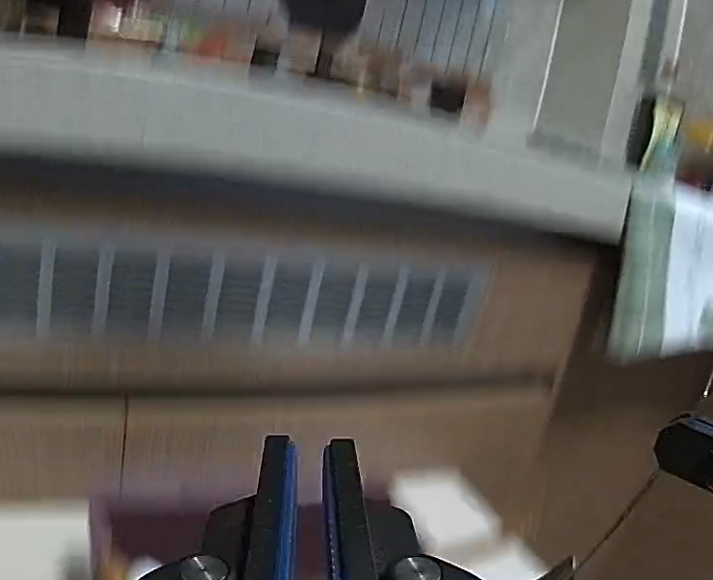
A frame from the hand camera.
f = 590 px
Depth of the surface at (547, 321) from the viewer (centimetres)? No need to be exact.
~58cm

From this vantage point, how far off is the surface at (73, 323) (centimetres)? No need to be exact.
~35cm

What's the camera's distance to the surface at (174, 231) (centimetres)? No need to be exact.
~36cm

